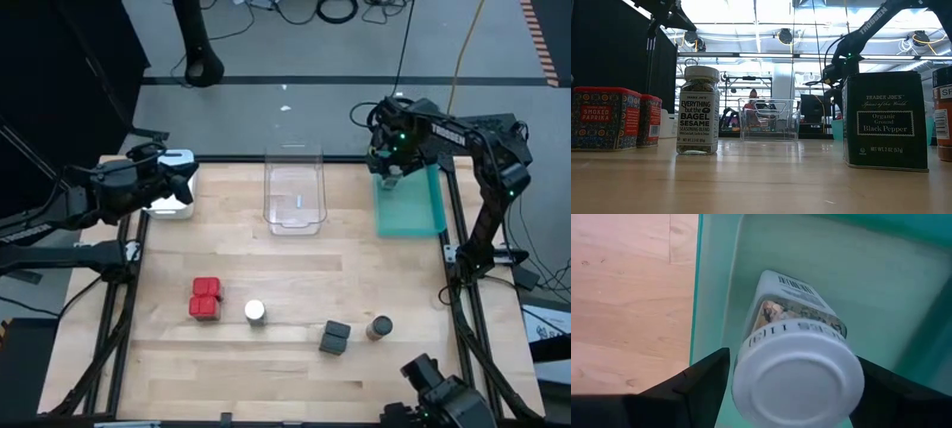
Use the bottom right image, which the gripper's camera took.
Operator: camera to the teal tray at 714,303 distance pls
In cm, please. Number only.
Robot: 16.8
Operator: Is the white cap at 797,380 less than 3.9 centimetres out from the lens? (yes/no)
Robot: no
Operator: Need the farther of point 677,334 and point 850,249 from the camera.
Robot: point 677,334
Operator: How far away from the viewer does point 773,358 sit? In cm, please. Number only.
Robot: 6.3
